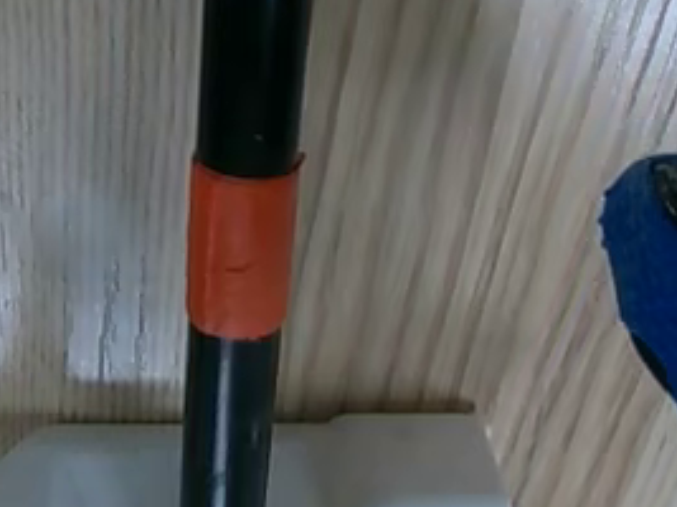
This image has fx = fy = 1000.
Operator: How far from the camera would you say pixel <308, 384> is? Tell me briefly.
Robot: Approximately 16.4 cm.
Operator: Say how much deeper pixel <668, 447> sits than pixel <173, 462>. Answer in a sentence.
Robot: Pixel <668, 447> sits 2.6 cm further back.
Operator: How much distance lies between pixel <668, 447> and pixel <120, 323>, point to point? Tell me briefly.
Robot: Looks like 10.1 cm.
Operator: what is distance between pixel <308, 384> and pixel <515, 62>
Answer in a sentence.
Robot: That's roughly 6.3 cm.
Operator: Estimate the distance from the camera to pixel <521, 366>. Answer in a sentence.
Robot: It's about 16.8 cm away.
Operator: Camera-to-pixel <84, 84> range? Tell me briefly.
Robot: 12.8 cm, roughly.
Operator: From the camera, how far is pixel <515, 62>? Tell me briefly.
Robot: Around 13.5 cm.
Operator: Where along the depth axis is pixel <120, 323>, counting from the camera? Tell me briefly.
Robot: Somewhere near 15.2 cm.
